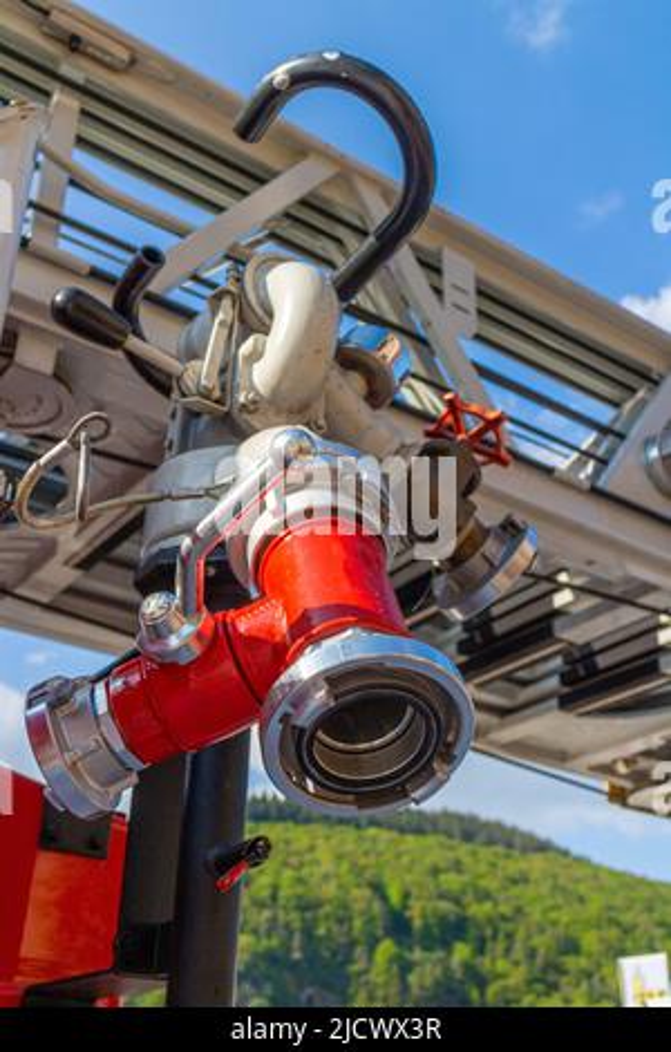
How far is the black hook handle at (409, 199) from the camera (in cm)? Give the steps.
Endpoints: (281, 63), (397, 251)
Real span ≈ 19.9 cm
Apparent span = sqrt((397 - 281)^2 + (251 - 63)^2) = 221 px
Focal length ≈ 1030 px
Distance from the camera = focal length * real span / apparent span = 1030 * 19.9 / 221 = 92.7 cm
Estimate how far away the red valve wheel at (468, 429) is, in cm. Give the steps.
Endpoints: (430, 425), (511, 462)
Real span ≈ 9.4 cm
Apparent span = sqrt((511 - 430)^2 + (462 - 425)^2) = 89 px
Distance from the camera = focal length * real span / apparent span = 1030 * 9.4 / 89 = 108.8 cm
